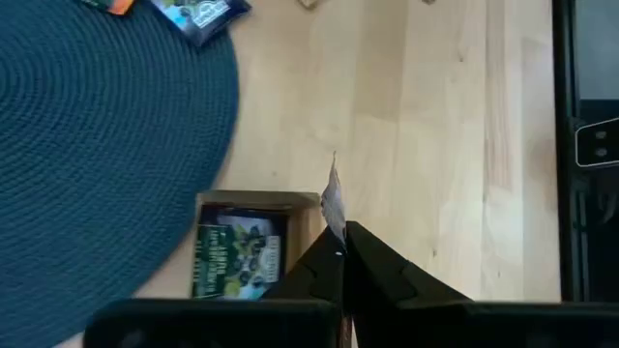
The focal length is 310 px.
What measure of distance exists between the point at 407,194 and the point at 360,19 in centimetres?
17.3

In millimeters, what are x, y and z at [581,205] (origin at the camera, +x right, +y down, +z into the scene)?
(279, 29, 321)

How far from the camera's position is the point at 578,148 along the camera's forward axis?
31.7 cm

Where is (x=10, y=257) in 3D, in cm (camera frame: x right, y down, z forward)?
(-19.9, 5.3, 20.4)

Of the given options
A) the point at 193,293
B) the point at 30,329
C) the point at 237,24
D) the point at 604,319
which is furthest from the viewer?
the point at 237,24

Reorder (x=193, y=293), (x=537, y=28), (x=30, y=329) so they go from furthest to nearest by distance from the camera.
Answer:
(x=537, y=28)
(x=30, y=329)
(x=193, y=293)

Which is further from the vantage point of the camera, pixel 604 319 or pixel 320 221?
pixel 320 221

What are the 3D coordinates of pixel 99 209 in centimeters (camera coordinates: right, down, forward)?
(-15.2, 2.3, 22.1)

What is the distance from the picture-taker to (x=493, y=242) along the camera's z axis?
0.29m

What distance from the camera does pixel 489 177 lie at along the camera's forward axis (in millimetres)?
306

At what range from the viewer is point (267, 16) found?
0.28 metres

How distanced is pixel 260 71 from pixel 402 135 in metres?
0.14

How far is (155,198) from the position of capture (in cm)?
23.0

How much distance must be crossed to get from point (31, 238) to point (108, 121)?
0.09 metres

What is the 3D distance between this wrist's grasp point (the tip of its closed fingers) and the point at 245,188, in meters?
0.15

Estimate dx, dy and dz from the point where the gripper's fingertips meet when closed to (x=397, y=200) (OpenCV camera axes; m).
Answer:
(0.066, 0.002, 0.169)

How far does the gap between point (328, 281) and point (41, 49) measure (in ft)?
0.94

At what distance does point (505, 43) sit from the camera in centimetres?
33.9

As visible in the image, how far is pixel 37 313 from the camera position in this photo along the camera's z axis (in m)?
0.20

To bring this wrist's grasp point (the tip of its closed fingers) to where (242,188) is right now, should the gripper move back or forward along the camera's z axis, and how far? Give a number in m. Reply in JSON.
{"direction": "forward", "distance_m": 0.139}

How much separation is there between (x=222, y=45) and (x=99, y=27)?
9.3cm

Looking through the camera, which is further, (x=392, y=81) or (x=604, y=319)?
(x=392, y=81)

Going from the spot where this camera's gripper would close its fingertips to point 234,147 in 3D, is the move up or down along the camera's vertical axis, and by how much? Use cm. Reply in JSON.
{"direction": "up", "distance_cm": 4.3}

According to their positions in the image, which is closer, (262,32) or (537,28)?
(262,32)

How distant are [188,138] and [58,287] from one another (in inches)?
5.20

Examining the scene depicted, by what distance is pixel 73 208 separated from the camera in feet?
0.71

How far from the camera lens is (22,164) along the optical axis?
0.704 feet
